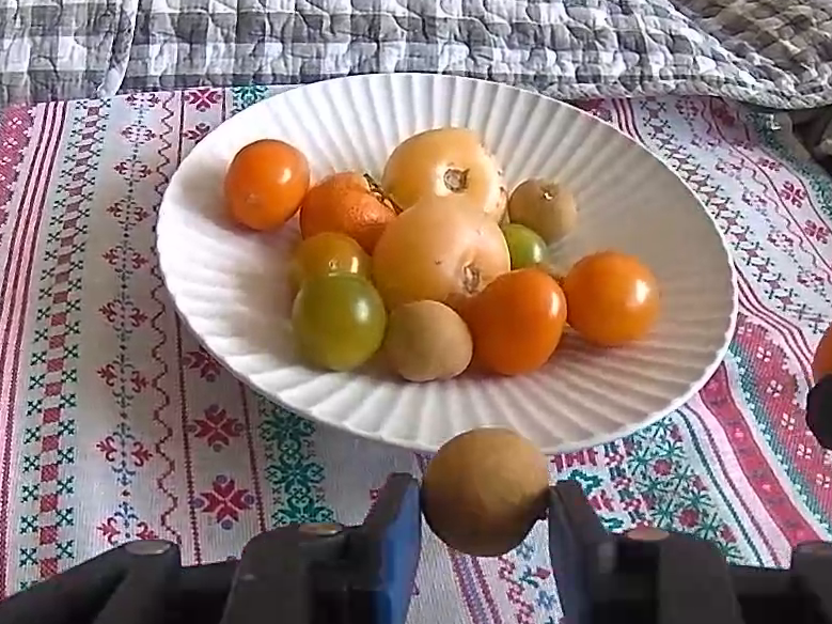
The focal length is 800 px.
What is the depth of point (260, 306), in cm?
26.2
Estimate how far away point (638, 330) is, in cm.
27.1
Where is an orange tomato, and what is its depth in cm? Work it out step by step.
Pixel: (610, 293)
Endpoints: (606, 251), (618, 344)
Apparent span = √((618 − 606)² + (344 − 251)²) = 94 px
Actual span ≈ 3.2 cm
Distance = focal length × actual span ÷ apparent span = 800 × 3.2 ÷ 94 = 27.2 cm
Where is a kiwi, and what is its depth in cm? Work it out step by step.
Pixel: (485, 481)
Endpoints: (438, 452), (530, 528)
Apparent span = √((530 − 438)² + (528 − 452)²) = 119 px
Actual span ≈ 2.3 cm
Distance = focal length × actual span ÷ apparent span = 800 × 2.3 ÷ 119 = 15.5 cm
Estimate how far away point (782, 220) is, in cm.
40.3
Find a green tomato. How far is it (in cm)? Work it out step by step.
Pixel: (336, 312)
Endpoints: (339, 274), (339, 370)
Apparent span = 370 − 274 = 96 px
Actual span ≈ 2.9 cm
Distance = focal length × actual span ÷ apparent span = 800 × 2.9 ÷ 96 = 24.2 cm
